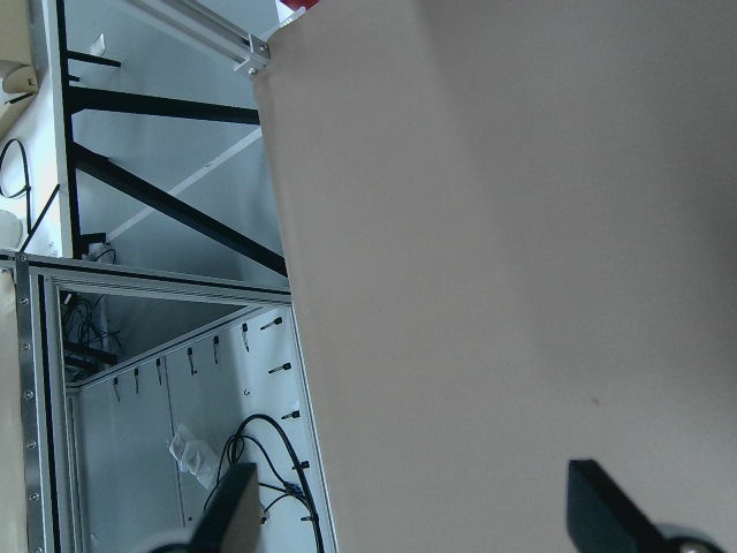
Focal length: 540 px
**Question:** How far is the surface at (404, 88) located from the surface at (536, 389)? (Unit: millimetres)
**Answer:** approximately 262 mm

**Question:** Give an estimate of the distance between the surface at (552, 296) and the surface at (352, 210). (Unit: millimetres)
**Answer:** approximately 183 mm

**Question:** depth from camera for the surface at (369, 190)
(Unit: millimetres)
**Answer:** approximately 453 mm

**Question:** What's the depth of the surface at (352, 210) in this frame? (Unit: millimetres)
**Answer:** approximately 460 mm

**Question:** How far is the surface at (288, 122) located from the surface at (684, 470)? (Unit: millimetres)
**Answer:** approximately 422 mm

